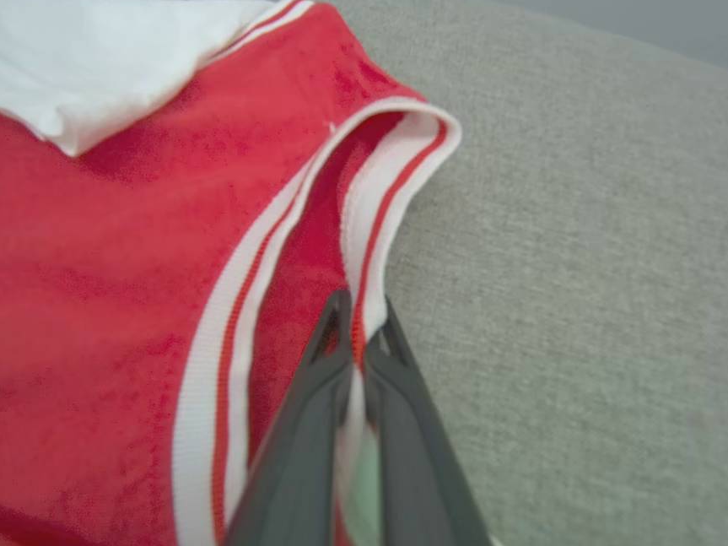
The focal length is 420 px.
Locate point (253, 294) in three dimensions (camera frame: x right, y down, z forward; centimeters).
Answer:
(-2.5, 0.5, 9.3)

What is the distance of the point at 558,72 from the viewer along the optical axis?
6.42 inches

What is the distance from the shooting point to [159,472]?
0.264 feet

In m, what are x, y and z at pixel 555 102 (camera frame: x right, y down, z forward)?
(0.070, -0.063, 0.153)

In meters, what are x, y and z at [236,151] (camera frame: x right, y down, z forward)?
(-0.036, -0.034, 0.116)

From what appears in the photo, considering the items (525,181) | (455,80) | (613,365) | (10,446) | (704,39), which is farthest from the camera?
(704,39)

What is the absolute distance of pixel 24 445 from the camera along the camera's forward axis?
0.080 m

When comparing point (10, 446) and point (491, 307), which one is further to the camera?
point (491, 307)

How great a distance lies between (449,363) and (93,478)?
0.262ft

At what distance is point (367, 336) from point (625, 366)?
7.1 centimetres

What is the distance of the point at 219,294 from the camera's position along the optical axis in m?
0.094

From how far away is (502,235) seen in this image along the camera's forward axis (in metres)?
0.120

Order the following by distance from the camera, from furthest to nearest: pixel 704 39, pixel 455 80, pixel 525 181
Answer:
1. pixel 704 39
2. pixel 455 80
3. pixel 525 181

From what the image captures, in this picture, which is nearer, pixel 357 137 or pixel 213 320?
pixel 213 320

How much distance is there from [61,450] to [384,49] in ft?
0.516

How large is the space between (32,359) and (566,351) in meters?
0.125

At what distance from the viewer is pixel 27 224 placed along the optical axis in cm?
10.0

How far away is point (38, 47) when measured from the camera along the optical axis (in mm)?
117

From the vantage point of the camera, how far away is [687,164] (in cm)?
14.4

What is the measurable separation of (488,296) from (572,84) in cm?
10.5

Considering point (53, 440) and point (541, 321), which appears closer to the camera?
point (53, 440)

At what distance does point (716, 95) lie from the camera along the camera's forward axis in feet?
0.561

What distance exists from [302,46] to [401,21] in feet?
0.193
